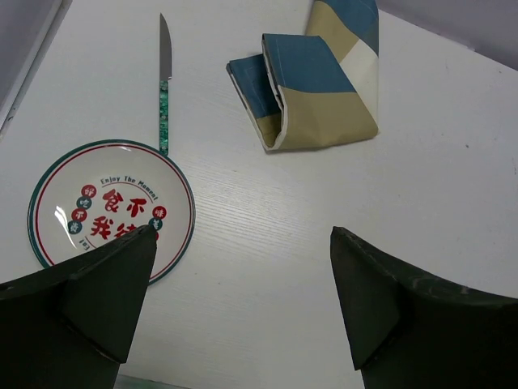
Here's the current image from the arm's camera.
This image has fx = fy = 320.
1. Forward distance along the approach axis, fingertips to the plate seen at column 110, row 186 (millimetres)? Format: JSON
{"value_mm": 198}
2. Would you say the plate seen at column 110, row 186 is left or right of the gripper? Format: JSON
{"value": "left"}
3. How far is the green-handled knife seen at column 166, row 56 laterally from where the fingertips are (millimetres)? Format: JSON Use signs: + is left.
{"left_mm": 130}
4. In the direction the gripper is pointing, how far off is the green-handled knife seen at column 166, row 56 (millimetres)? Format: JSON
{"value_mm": 390}
